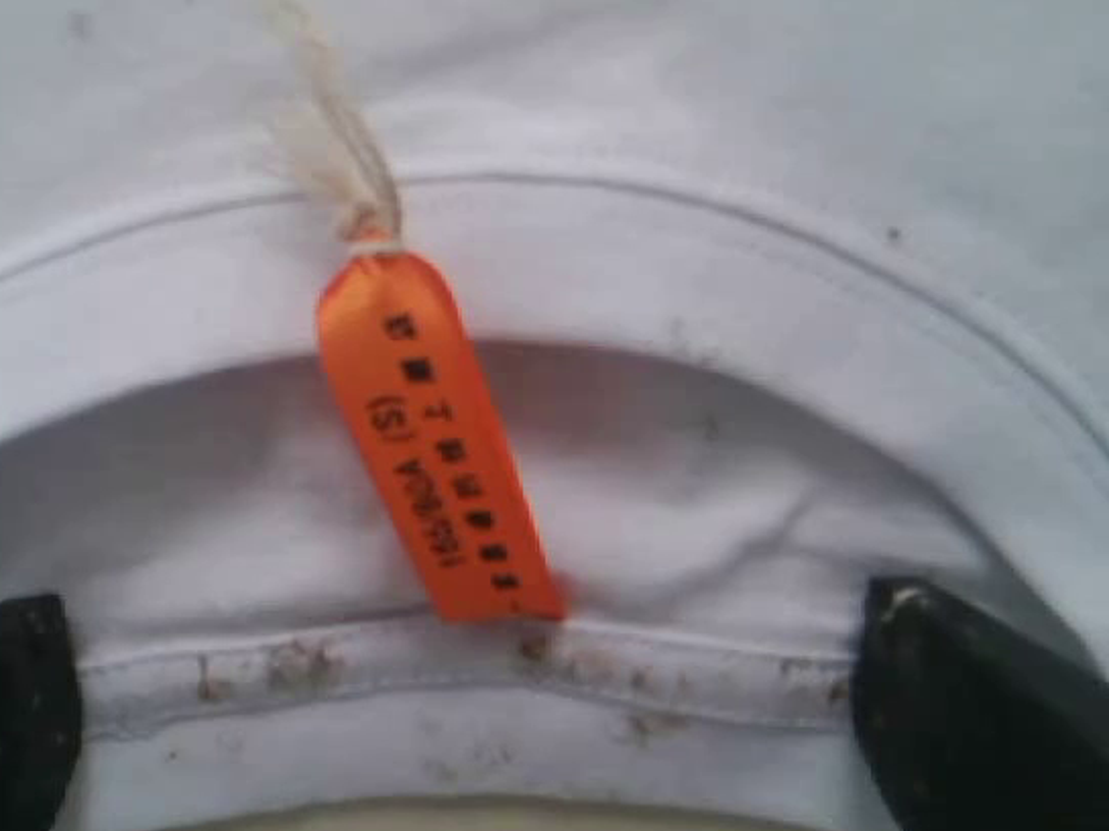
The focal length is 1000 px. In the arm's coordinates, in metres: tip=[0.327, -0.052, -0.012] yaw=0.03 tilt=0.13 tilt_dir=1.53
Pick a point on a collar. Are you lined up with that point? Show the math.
Collar: pixel (479, 705)
Spot straight below the gripper: (467, 645)
Offset right in the picture ≈ 0.002 m
Offset up in the picture ≈ -0.009 m
Picture right, in the arm's axes = (cos(yaw), sin(yaw)) = (cos(0.03), sin(0.03)) = (1.000, 0.030)
Picture up, in the arm's axes = (-sin(yaw), cos(yaw)) = (-0.030, 1.000)
Move = offset right × picture right + offset up × picture up = 0.002 × (1.000, 0.030) + (-0.009) × (-0.030, 1.000) = (0.002, -0.009) m
New position = tip + move = (0.327, -0.052) + (0.002, -0.009) = (0.329, -0.061) m
Length of the move = √(0.002² + (-0.009)²) = 0.009 m
Lined up (within 0.02 m)? 0.009 < 0.02, so yes
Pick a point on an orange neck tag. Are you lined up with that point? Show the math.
Orange neck tag: pixel (434, 440)
Spot straight below the gripper: (467, 645)
Offset right in the picture ≈ -0.004 m
Offset up in the picture ≈ 0.030 m
Picture right, in the arm's axes = (cos(yaw), sin(yaw)) = (cos(0.03), sin(0.03)) = (1.000, 0.030)
Picture up, in the arm's axes = (-sin(yaw), cos(yaw)) = (-0.030, 1.000)
Move = offset right × picture right + offset up × picture up = -0.004 × (1.000, 0.030) + 0.030 × (-0.030, 1.000) = (-0.005, 0.030) m
New position = tip + move = (0.327, -0.052) + (-0.005, 0.030) = (0.322, -0.022) m
Length of the move = √((-0.005)² + 0.030²) = 0.030 m
Lined up (within 0.02 m)? 0.030 ≥ 0.02, so no
